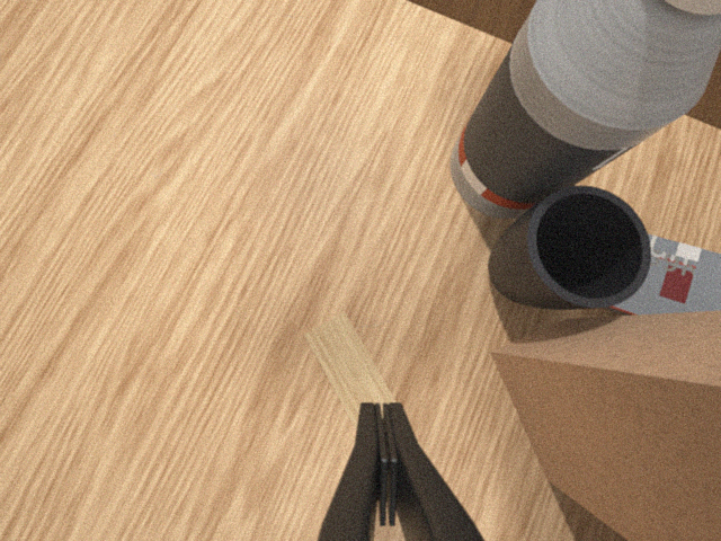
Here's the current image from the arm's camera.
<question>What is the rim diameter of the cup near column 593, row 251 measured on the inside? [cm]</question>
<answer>4.2</answer>
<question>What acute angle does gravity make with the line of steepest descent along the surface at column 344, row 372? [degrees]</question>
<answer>90</answer>
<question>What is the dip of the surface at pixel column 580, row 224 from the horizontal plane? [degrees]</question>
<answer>86</answer>
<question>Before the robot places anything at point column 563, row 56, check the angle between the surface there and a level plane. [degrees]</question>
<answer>55</answer>
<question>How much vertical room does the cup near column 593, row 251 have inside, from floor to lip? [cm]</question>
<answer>5.0</answer>
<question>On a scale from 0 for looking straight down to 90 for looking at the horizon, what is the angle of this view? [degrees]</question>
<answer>10</answer>
